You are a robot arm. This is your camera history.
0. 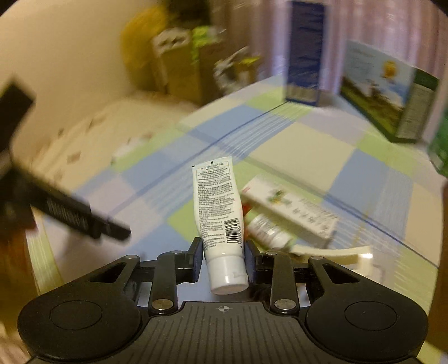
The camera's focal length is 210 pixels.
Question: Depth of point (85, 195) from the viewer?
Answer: About 29.1 centimetres.

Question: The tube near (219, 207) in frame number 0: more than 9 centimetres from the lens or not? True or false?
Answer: True.

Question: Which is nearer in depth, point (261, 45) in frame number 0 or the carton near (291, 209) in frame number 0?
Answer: The carton near (291, 209) in frame number 0.

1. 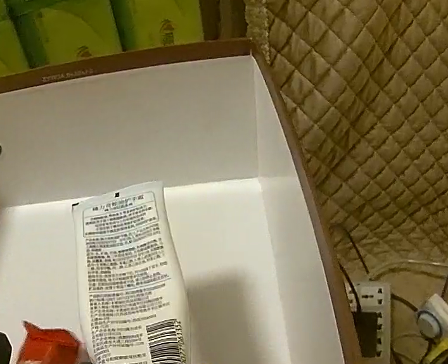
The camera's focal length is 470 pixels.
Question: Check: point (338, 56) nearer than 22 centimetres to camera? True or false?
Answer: False.

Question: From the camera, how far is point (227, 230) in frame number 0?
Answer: About 14.7 centimetres.

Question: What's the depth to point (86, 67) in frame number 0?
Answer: About 103.3 centimetres.

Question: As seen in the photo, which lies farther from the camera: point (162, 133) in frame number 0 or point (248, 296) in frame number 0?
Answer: Point (162, 133) in frame number 0.

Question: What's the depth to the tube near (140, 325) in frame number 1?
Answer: About 14.5 centimetres.

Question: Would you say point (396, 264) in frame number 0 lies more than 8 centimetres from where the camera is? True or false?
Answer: True.

